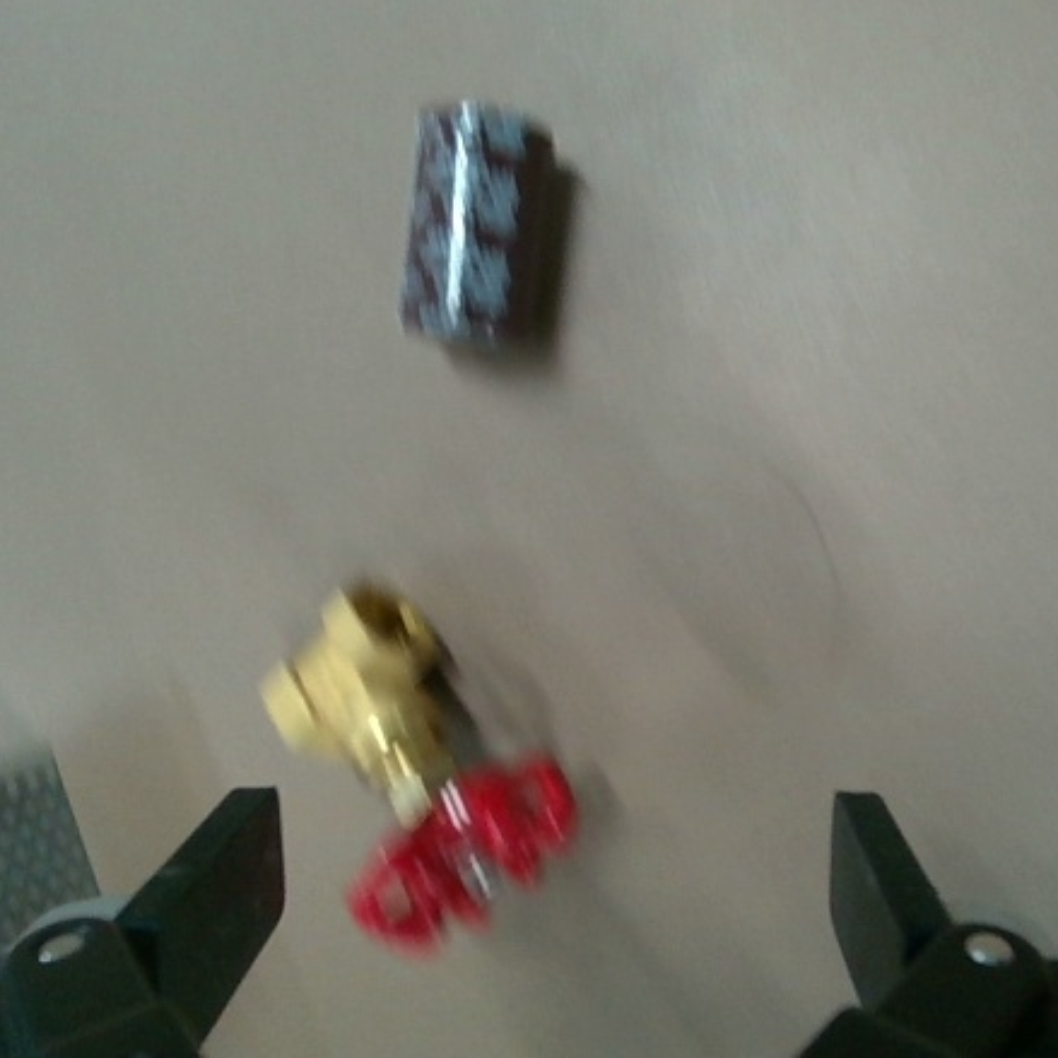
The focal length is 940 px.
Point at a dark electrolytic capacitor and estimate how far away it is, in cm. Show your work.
Location: (488, 160)
Edges: (465, 346), (491, 104)
Span in the image = √((491 - 465)² + (346 - 104)²) = 243 px
Actual span ≈ 5.0 cm
Distance = focal length × actual span / span in the image = 940 × 5.0 / 243 = 19.3 cm
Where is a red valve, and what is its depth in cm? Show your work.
Location: (507, 818)
Edges: (377, 936), (562, 771)
Span in the image = √((562 - 377)² + (936 - 771)²) = 248 px
Actual span ≈ 4.8 cm
Distance = focal length × actual span / span in the image = 940 × 4.8 / 248 = 18.2 cm
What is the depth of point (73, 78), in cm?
25.6
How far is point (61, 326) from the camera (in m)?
0.258
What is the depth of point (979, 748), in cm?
18.9
